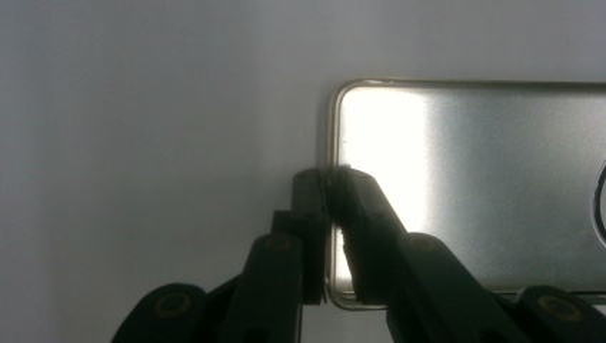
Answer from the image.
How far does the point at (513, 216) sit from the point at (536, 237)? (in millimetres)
Around 14 millimetres
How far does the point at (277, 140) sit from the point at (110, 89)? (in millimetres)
Around 57 millimetres
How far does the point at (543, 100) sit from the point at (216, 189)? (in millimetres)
Around 123 millimetres
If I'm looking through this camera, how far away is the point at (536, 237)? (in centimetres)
Around 12.1 centimetres
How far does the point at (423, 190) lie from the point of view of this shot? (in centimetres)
Around 11.0 centimetres
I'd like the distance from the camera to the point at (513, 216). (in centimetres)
Around 11.9 centimetres
